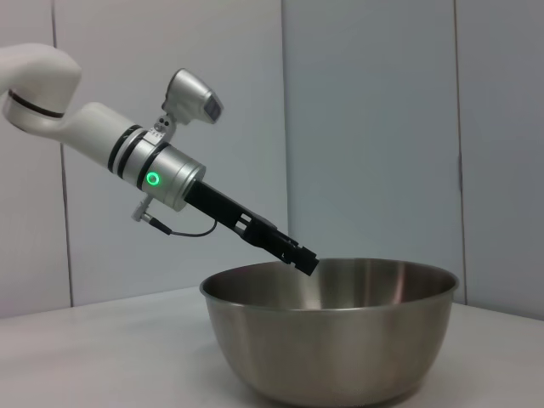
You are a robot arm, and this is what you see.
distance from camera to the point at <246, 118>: 96 cm
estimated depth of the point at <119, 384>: 46 cm
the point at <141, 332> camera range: 62 cm
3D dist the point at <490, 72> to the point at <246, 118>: 45 cm
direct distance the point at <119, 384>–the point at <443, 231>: 48 cm
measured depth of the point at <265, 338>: 37 cm
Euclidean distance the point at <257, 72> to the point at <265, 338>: 70 cm
